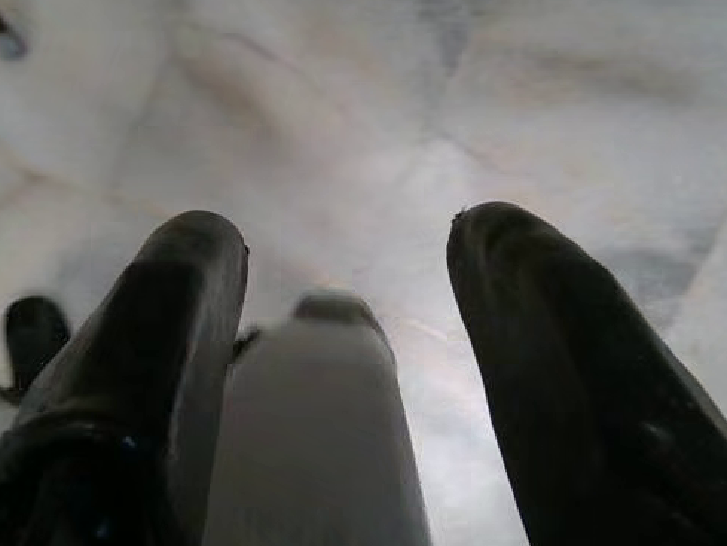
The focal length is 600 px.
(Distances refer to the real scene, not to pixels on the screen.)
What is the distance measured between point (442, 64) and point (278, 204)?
22.7 centimetres

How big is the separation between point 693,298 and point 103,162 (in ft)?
2.13

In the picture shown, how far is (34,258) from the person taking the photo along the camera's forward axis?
61.2 centimetres

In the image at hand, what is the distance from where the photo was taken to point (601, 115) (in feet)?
2.14

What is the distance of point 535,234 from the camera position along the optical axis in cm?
8.4

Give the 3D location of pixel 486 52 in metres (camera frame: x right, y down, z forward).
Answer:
(0.129, -0.232, 0.642)

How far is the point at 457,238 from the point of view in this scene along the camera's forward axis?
0.10 metres

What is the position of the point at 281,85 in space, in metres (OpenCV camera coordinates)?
(-0.087, -0.197, 0.628)

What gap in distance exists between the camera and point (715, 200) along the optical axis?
663 millimetres

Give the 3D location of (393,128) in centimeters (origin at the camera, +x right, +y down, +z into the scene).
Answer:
(3.0, -15.2, 63.6)

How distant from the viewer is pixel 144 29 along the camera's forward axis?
619mm

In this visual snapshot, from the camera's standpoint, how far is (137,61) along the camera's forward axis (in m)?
0.62

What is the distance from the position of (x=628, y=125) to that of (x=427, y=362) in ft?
1.08

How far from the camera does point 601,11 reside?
0.65m

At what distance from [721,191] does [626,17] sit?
0.696ft

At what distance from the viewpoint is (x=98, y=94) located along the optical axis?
2.020ft

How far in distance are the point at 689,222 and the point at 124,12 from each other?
64.2cm

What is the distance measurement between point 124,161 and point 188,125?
77 millimetres
